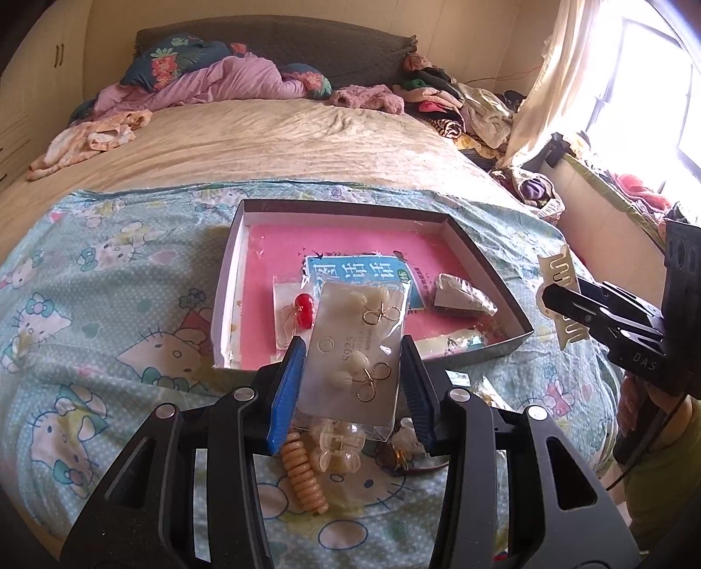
The distance between the lens and the bed at column 272, row 131 is 655 millimetres.
The earring packet at column 355, row 350 has a depth from the camera of 109 millimetres.
The distance separating the earring packet at column 355, row 350 and the bed at column 272, row 131 is roughly 738 millimetres.
